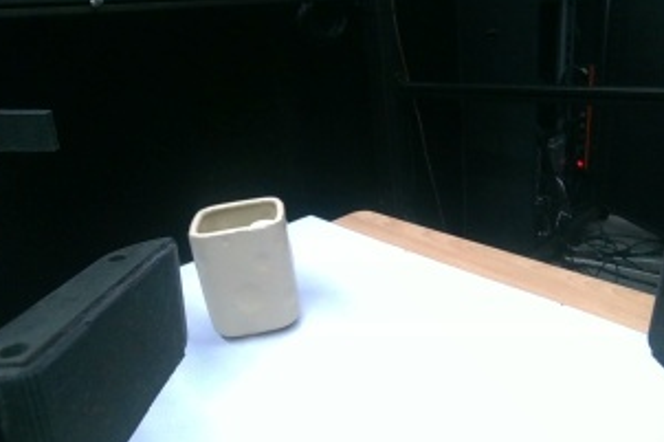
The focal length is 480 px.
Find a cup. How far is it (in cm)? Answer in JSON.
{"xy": [242, 264], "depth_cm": 41.4}
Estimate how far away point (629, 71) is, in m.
1.87
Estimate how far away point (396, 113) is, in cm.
159.8
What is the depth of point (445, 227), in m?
1.75
